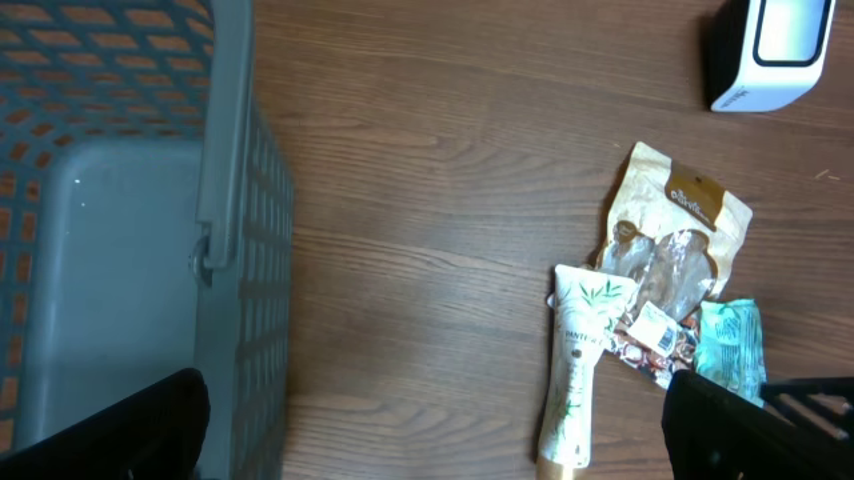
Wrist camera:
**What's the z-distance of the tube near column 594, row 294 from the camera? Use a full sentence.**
The camera is 442 mm from the tube near column 594, row 294.

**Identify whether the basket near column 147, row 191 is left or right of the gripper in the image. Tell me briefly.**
Left, I think.

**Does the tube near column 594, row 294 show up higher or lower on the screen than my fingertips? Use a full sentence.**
The tube near column 594, row 294 is higher in the picture.

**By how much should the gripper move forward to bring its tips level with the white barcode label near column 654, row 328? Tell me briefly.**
289 mm or so.

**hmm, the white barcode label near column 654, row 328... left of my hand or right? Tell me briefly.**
Confirmed: right.

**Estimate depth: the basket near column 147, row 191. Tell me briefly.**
Somewhere near 420 mm.

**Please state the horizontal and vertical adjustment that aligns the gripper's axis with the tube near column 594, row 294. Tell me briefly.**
Move the gripper 168 mm right and 172 mm down.

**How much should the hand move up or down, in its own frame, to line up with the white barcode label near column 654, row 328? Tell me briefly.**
It's 206 mm down in the gripper's frame.

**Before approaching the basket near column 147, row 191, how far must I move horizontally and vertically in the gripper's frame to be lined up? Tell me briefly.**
Move the gripper 276 mm left and 70 mm down.

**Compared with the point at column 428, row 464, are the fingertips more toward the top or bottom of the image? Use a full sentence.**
The fingertips are closer to the top edge than the point at column 428, row 464.

